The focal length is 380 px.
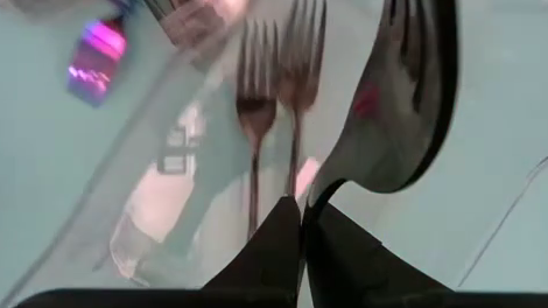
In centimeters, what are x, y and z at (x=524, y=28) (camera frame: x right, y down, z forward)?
(17.2, -8.6, 26.0)

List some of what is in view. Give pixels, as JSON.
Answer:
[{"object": "dark fork", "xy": [399, 96]}]

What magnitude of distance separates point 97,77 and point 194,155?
0.239 ft

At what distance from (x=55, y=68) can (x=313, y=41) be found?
0.517 feet

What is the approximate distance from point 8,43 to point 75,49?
3.8 cm

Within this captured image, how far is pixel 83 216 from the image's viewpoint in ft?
0.764

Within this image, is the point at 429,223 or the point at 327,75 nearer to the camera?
the point at 327,75

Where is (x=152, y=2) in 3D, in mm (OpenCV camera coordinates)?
(-73, -90, 220)

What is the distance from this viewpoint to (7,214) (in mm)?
226

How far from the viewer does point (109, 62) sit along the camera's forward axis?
0.689 feet

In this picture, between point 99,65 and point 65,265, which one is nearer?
point 99,65

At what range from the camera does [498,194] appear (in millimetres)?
275

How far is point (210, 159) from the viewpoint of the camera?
0.240 meters

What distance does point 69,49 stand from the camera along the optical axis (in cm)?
21.9

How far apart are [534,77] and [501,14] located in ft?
0.166

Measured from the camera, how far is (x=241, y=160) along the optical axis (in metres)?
0.242

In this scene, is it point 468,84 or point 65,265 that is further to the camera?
point 468,84

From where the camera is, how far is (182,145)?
23.6 cm
